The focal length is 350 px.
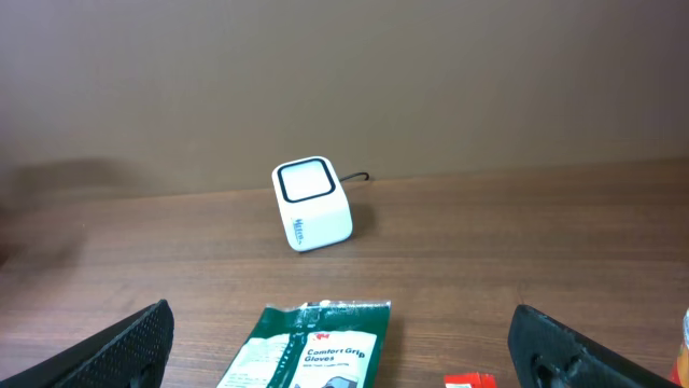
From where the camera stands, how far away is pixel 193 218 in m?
0.62

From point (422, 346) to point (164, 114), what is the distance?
0.61 meters

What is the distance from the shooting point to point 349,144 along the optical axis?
62.4cm

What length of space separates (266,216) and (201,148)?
220 millimetres

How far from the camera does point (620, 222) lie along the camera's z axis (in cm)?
41.3

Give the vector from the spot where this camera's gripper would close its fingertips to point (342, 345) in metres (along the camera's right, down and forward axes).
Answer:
(0.002, 0.090, 0.191)

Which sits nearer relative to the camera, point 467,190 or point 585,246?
point 585,246

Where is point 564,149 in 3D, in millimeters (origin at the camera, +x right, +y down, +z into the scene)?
(362, -71, 560)

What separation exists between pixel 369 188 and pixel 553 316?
0.36m

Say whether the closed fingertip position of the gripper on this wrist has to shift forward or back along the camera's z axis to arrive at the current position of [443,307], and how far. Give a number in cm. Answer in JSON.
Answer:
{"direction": "forward", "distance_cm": 24.6}

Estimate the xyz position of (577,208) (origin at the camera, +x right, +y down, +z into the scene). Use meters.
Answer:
(0.309, 0.020, 0.453)

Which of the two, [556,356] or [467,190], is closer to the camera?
[556,356]

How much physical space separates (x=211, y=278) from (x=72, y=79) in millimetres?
521

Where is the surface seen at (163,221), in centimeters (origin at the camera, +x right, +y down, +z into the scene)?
(-32.2, 5.1, 62.9)

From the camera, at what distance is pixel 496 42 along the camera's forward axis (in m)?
0.51

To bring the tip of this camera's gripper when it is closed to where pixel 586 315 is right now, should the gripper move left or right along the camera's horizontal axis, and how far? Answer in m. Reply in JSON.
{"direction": "right", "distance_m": 0.216}

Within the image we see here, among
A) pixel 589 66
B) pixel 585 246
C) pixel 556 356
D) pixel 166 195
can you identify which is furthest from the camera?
pixel 166 195

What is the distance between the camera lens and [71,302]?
0.45 metres

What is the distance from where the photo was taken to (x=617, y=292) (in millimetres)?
321

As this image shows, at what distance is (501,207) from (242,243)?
0.37m

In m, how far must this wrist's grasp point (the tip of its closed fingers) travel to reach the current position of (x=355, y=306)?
0.25

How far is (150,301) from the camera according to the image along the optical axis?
1.388 ft

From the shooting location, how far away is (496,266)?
1.243ft

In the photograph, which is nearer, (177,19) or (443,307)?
(443,307)

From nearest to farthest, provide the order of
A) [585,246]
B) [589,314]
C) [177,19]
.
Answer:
[589,314] < [585,246] < [177,19]

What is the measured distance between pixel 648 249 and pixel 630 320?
118 millimetres

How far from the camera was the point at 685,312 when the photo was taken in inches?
11.51
